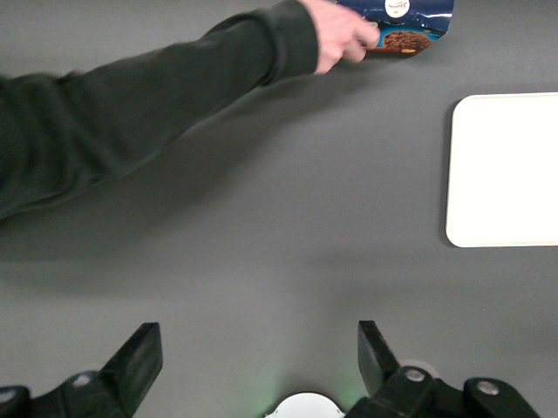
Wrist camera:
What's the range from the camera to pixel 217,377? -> Around 0.663 m.
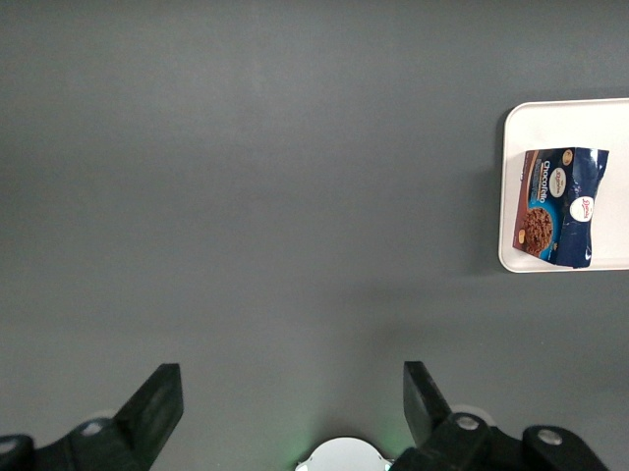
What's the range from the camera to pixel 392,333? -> Around 0.600 m.
